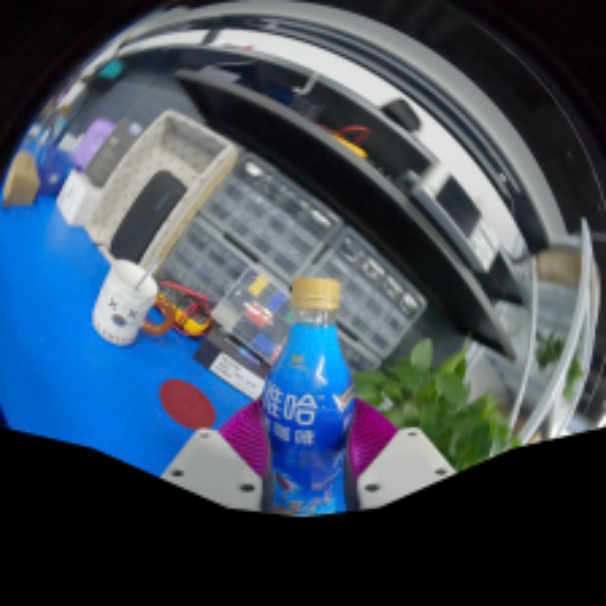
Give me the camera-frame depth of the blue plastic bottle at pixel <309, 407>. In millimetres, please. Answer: 99mm.
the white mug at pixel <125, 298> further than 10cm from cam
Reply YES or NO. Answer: YES.
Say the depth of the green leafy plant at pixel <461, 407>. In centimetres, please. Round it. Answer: 32cm.
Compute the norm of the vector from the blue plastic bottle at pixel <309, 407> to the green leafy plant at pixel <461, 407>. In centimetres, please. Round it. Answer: 39cm.
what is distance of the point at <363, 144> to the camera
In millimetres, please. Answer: 573mm.
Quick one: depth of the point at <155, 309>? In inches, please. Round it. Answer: 16in.
